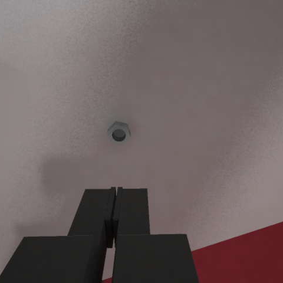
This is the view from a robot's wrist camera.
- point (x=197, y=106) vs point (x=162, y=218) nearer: point (x=197, y=106)
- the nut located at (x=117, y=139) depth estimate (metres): 0.162
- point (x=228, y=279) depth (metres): 0.376
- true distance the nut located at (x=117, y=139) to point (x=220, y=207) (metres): 0.124
